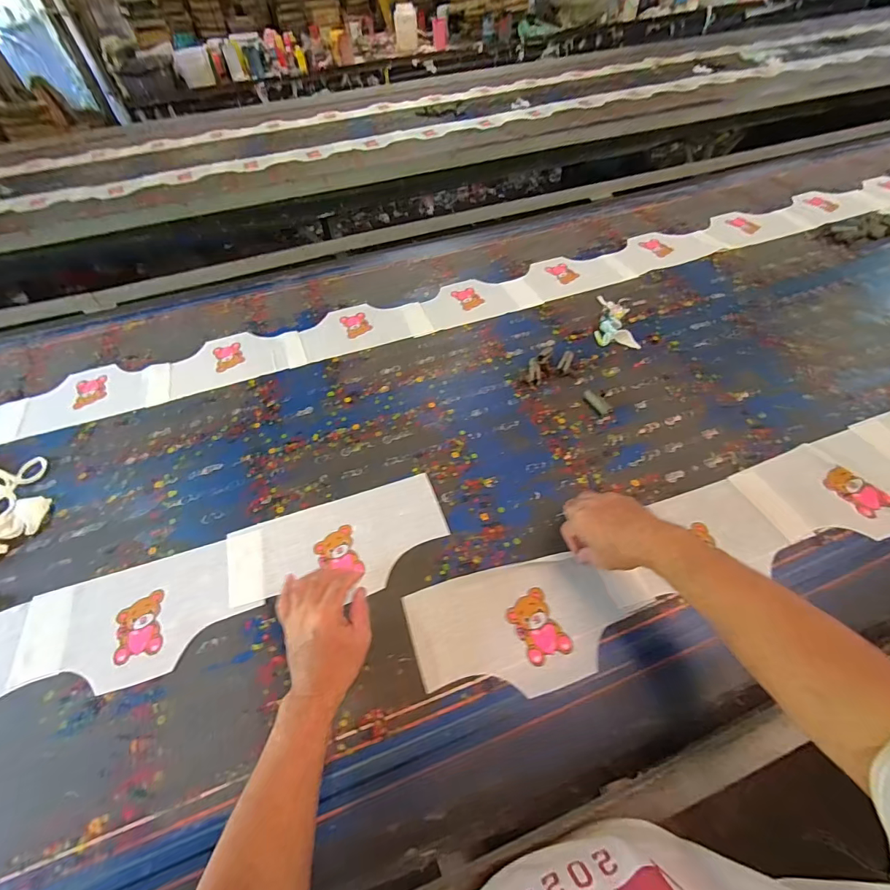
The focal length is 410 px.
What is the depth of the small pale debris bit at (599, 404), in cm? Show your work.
Edges: (585, 390), (609, 414)
Physical size ~ 6.4 cm
Size in the image = sqrt((609 - 585)**2 + (414 - 390)**2) = 34 px
Depth = focal length * physical size / size in the image = 410 * 6.4 / 34 = 77.2 cm
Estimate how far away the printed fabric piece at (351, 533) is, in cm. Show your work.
Edges: (228, 585), (445, 519)
Physical size ~ 34.5 cm
Size in the image = sqrt((445 - 228)**2 + (585 - 519)**2) = 227 px
Depth = focal length * physical size / size in the image = 410 * 34.5 / 227 = 62.3 cm
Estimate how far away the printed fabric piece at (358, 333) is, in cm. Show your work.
Edges: (301, 343), (424, 312)
Physical size ~ 29.2 cm
Size in the image = sqrt((424 - 301)**2 + (343 - 312)**2) = 127 px
Depth = focal length * physical size / size in the image = 410 * 29.2 / 127 = 94.3 cm
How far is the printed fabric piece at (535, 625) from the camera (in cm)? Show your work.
Edges: (414, 656), (667, 592)
Physical size ~ 35.2 cm
Size in the image = sqrt((667 - 414)**2 + (656 - 592)**2) = 261 px
Depth = focal length * physical size / size in the image = 410 * 35.2 / 261 = 55.3 cm
